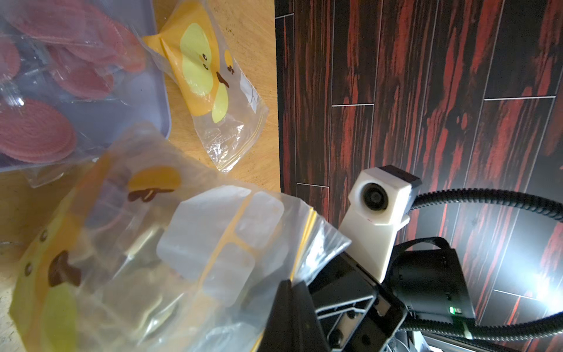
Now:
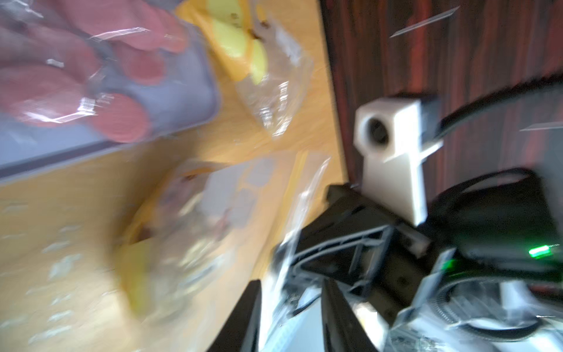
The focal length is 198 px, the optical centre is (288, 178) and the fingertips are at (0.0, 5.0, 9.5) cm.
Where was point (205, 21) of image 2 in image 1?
[175, 56]
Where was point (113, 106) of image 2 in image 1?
[27, 116]
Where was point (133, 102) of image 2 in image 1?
[57, 116]
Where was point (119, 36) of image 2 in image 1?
[64, 43]
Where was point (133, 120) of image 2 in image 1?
[48, 136]
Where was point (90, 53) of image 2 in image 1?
[13, 51]
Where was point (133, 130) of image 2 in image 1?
[45, 148]
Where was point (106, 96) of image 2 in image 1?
[20, 103]
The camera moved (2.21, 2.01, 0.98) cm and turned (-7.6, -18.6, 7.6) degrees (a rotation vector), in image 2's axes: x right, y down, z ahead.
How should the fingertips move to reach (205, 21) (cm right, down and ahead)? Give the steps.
In image 1: (175, 56)
Lens distortion: small
With the camera's turn undone = (175, 56) rotated by (7.6, 18.6, -7.6) degrees = (228, 48)
Disparity in y = 48 - 21 = 27 px
Pixels from centre = 48 - 178 = -130 px
Depth = (focal length · move down - pixels from centre · move ahead) / disparity = (198 · 2.01 - (-130) · 0.98) / 27 = (397.98 - (-127.4)) / 27 = 525.38 / 27 = 19.5 cm
Right of the camera ≈ -8.2 cm
Down from the camera ≈ -14.5 cm
From the fingertips = (right, down, depth) - fingertips = (-8.2, -14.5, 19.5) - (0.0, 5.0, 9.5) = (-8.2, -19.5, 10.0) cm
Is that point where the fingertips would close? no
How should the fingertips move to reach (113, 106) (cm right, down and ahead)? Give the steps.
In image 1: (27, 116)
Lens distortion: small
With the camera's turn undone = (27, 116) rotated by (7.6, 18.6, -7.6) degrees = (143, 131)
Disparity in x = 143 - 113 = 30 px
Pixels from centre = 143 - 288 = -145 px
Depth = (focal length · move right - pixels from centre · move ahead) / disparity = (198 · 2.21 - (-145) · 0.98) / 30 = (437.58 - (-142.1)) / 30 = 579.68 / 30 = 19.3 cm
Right of the camera ≈ -17.2 cm
Down from the camera ≈ -6.6 cm
From the fingertips = (right, down, depth) - fingertips = (-17.2, -6.6, 19.3) - (0.0, 5.0, 9.5) = (-17.2, -11.6, 9.8) cm
Is that point where the fingertips would close? no
